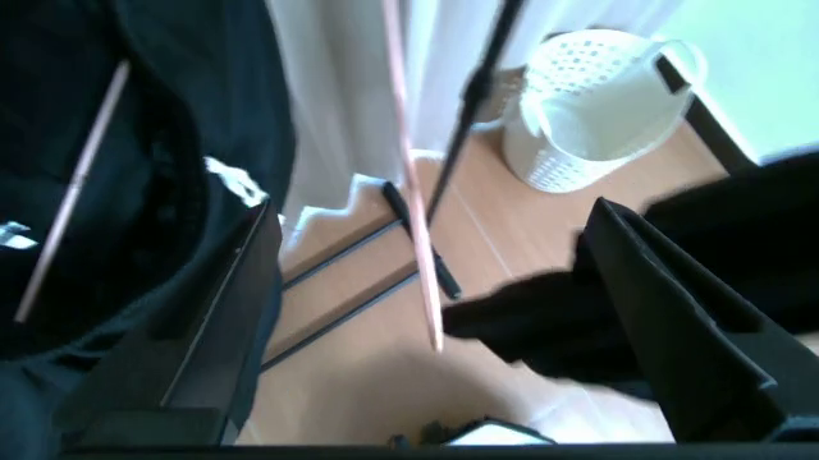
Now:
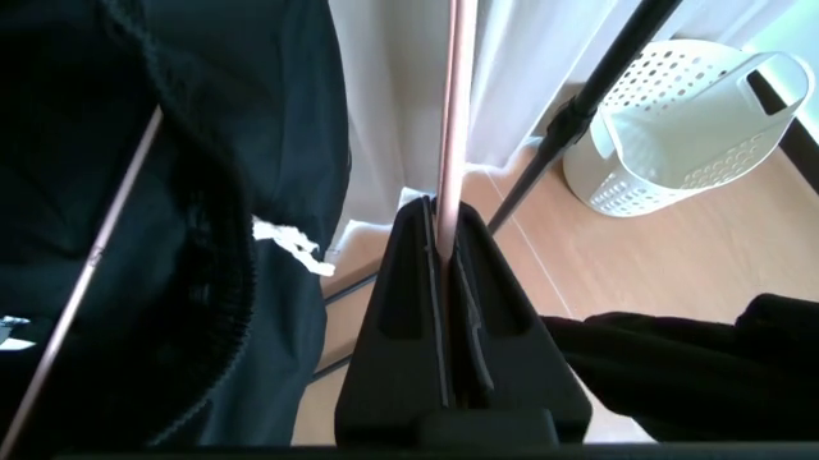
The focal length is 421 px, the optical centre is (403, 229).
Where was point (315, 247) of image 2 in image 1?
[265, 196]
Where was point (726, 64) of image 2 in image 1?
[635, 51]
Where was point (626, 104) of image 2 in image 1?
[557, 90]
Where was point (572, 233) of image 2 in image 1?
[514, 210]
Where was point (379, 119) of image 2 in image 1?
[323, 103]
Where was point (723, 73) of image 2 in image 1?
[635, 59]
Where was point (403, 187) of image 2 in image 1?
[355, 173]
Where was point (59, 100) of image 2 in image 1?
[42, 54]
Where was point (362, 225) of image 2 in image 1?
[318, 211]
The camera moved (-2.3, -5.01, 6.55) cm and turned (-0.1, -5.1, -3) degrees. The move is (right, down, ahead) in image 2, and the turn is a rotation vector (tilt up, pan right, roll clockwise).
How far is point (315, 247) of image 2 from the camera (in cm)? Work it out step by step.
In image 1: (265, 196)
Lens distortion: small
With the camera's turn undone = (265, 196) rotated by (0.1, 5.1, 3) degrees = (307, 190)
Shift in y = 190 − 247 = -57 px
Pixels from centre = 190 − 229 = -39 px
Depth = (focal length × move down − pixels from centre × move ahead) ÷ shift = (421 × (-5.01) − (-39) × 6.55) ÷ (-57) = (-2109.21 − (-255.45)) ÷ (-57) = -1853.76 ÷ (-57) = 32.5 cm
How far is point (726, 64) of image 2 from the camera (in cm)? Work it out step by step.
In image 1: (635, 51)
Lens distortion: small
With the camera's turn undone = (635, 51) rotated by (0.1, 5.1, 3) degrees = (697, 54)
Shift in x = 697 − 726 = -29 px
Pixels from centre = 697 − 403 = 294 px
Depth = (focal length × move right − pixels from centre × move ahead) ÷ shift = (421 × (-2.3) − 294 × 6.55) ÷ (-29) = (-968.3 − 1925.7) ÷ (-29) = -2894 ÷ (-29) = 99.8 cm
